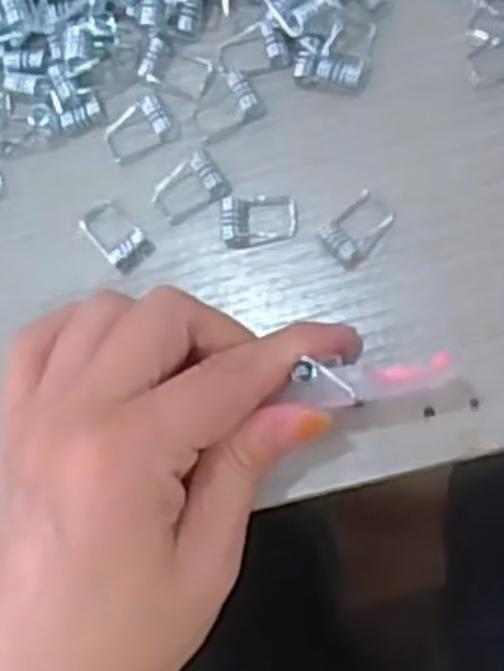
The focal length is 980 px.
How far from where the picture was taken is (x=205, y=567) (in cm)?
25.9

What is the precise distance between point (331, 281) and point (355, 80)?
0.06 meters

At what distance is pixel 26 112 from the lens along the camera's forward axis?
1.061 ft

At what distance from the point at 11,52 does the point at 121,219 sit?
2.66 inches

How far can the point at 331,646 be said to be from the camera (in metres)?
0.53

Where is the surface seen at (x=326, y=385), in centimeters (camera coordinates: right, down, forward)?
(2.1, 1.4, 27.5)

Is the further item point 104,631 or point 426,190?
point 426,190

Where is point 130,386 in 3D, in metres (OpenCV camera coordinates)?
(-0.033, 0.014, 0.264)

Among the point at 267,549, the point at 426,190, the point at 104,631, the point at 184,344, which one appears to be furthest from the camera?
the point at 267,549

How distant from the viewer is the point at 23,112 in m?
0.32

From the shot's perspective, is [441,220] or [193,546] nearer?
[193,546]

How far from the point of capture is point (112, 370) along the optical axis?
26.7cm

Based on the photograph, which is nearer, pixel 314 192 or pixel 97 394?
pixel 97 394

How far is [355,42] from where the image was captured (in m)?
0.31

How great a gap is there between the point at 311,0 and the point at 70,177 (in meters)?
0.09

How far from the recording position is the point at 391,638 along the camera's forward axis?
53.0cm

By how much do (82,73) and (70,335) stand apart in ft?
0.31

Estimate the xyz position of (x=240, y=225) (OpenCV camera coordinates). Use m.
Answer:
(-0.003, -0.034, 0.308)

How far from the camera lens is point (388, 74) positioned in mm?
308

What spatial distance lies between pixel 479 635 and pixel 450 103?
32.9 centimetres

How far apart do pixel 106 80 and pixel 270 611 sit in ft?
1.04

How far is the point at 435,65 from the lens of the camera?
0.31 m

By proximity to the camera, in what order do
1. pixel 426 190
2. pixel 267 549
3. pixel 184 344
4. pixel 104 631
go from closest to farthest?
pixel 104 631 < pixel 184 344 < pixel 426 190 < pixel 267 549
